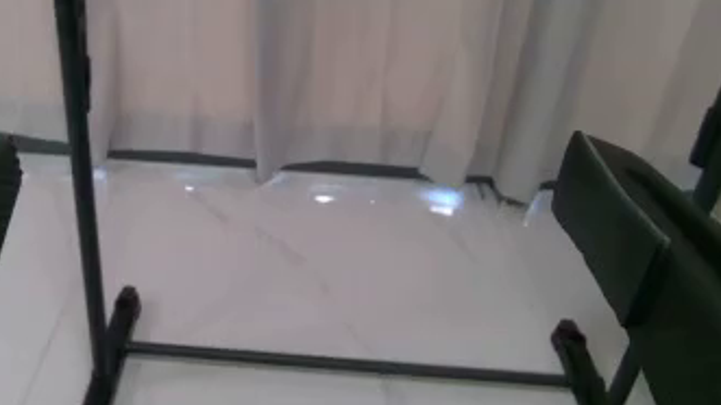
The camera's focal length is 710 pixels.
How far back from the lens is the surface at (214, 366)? 1068 mm
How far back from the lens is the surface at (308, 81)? 1531 mm
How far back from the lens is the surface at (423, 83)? 1560 mm
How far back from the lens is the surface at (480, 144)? 1592 mm
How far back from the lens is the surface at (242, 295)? 1223 mm
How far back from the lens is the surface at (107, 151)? 1515 mm
